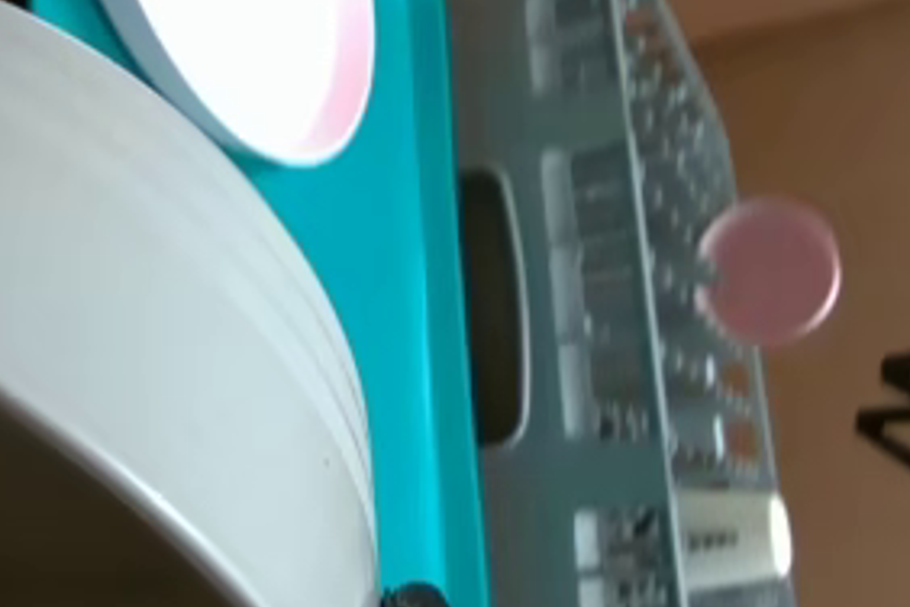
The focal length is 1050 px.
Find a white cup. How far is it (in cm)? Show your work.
Pixel: (730, 518)
Endpoints: (731, 491), (739, 581)
Span in the image = sqrt((739 - 731)^2 + (581 - 491)^2) = 90 px
Physical span ≈ 6.5 cm
Depth = focal length * physical span / span in the image = 1050 * 6.5 / 90 = 75.8 cm
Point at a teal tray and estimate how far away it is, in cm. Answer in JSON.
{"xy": [363, 208], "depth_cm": 47.0}
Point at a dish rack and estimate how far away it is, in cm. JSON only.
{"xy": [621, 411], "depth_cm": 53.8}
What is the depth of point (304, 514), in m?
0.081
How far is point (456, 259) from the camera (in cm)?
52.5
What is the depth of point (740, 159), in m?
1.182
